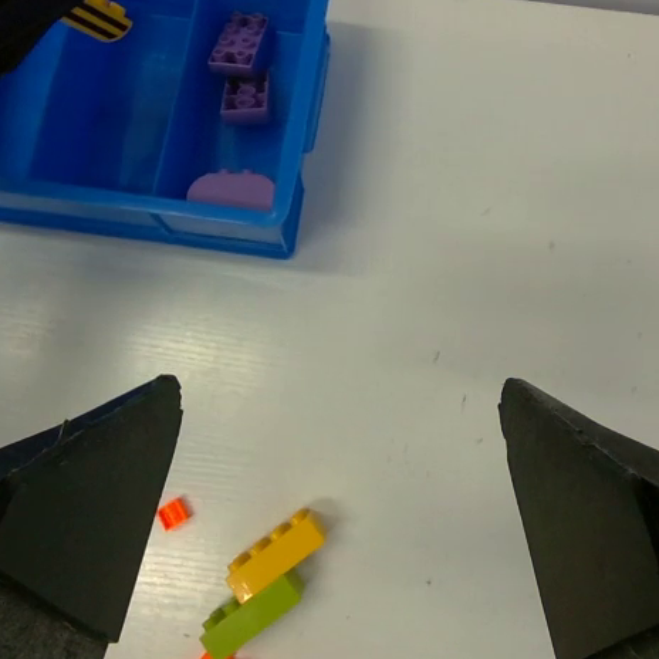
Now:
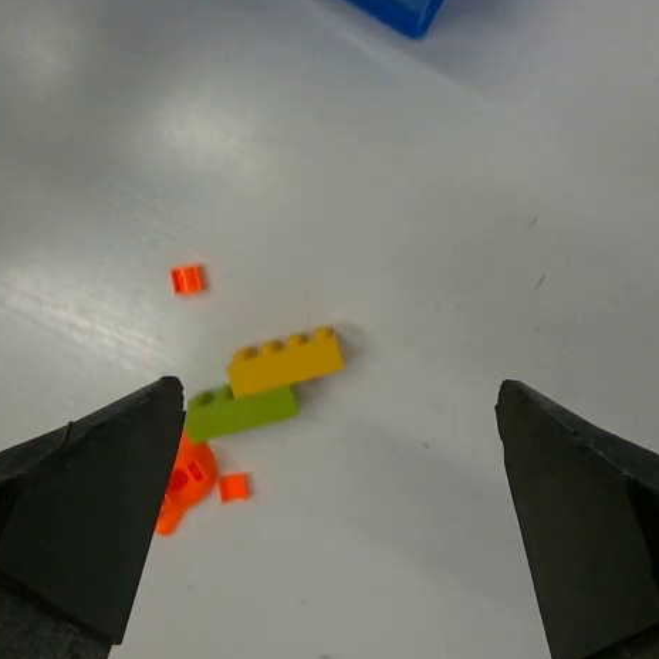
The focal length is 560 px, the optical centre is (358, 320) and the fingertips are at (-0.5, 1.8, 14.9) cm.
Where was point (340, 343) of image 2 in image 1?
[317, 518]
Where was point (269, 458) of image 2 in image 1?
[293, 648]
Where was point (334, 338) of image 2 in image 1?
[310, 516]
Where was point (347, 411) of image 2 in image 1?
[346, 577]
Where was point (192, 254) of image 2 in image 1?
[171, 491]
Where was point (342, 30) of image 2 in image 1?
[226, 271]
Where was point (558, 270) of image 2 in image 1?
[472, 386]
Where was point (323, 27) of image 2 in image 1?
[208, 274]
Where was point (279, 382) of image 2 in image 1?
[275, 575]
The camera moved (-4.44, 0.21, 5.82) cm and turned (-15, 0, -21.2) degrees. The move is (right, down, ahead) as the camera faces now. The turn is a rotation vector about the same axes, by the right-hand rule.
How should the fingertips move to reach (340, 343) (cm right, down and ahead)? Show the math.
Same point in image 1: (317, 518)
Lens distortion: small
Corrected for the turn = (317, 518) rotated by (15, 0, 21.2) degrees = (280, 341)
Parallax in x = 280 - 340 = -60 px
Pixels from centre = 280 - 358 = -78 px
Depth = (focal length · move right - pixels from centre · move ahead) / parallax = (560 · (-4.44) - (-78) · 5.82) / (-60) = (-2486.4 - (-453.96)) / (-60) = -2032.44 / (-60) = 33.9 cm
Right of the camera = (x - centre x) · depth / focal length = (340 - 358) · 33.9 / 560 = -1.1 cm
Down from the camera = (y - centre y) · depth / focal length = (343 - 320) · 33.9 / 560 = 1.4 cm
From the fingertips = (right, down, depth) - fingertips = (-1.1, 1.4, 33.9) - (-0.5, 1.8, 14.9) = (-0.6, -0.4, 19.0) cm
If I closed now, would that point be between the fingertips? no
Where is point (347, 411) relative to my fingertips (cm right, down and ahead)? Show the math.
Same point in image 1: (346, 577)
Lens distortion: small
Corrected for the turn = (346, 577) rotated by (15, 0, 21.2) degrees = (287, 399)
Parallax in x = 287 - 347 = -60 px
Pixels from centre = 287 - 358 = -71 px
Depth = (focal length · move right - pixels from centre · move ahead) / parallax = (560 · (-4.44) - (-71) · 5.82) / (-60) = (-2486.4 - (-413.22)) / (-60) = -2073.18 / (-60) = 34.6 cm
Right of the camera = (x - centre x) · depth / focal length = (347 - 358) · 34.6 / 560 = -0.7 cm
Down from the camera = (y - centre y) · depth / focal length = (411 - 320) · 34.6 / 560 = 5.6 cm
From the fingertips = (right, down, depth) - fingertips = (-0.7, 5.6, 34.6) - (-0.5, 1.8, 14.9) = (-0.2, 3.8, 19.7) cm
If I closed now, would that point be between the fingertips? no
